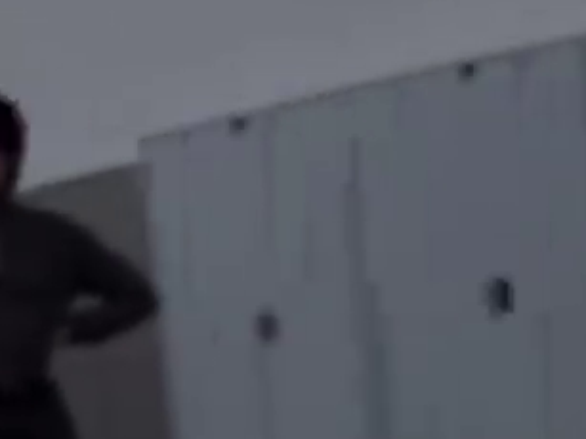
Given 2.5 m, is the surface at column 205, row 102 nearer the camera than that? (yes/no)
No.
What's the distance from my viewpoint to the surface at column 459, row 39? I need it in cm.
319.5 cm.
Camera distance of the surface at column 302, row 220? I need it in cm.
330.4 cm.
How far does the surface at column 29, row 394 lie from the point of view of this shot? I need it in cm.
239.6 cm.
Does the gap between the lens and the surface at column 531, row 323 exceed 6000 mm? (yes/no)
No.
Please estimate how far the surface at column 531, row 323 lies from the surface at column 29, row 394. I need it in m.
1.441 m.
